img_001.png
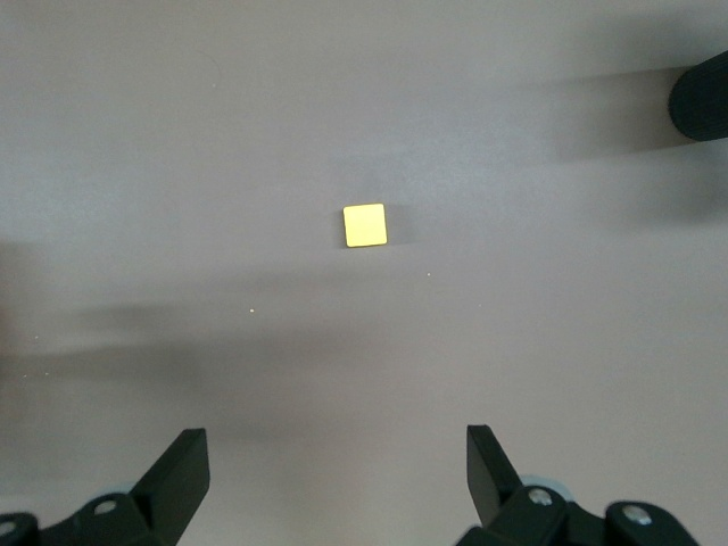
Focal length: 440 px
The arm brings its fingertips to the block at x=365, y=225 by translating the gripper one inch to the right, three inches up and fifteen inches forward.
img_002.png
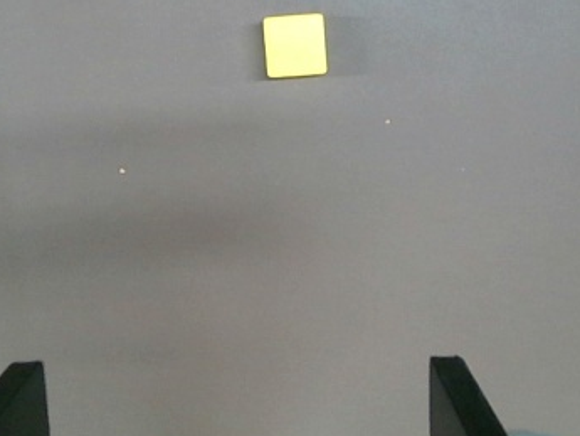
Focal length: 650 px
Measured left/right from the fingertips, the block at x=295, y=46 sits one inch to the right.
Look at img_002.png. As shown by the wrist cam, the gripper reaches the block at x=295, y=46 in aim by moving up.
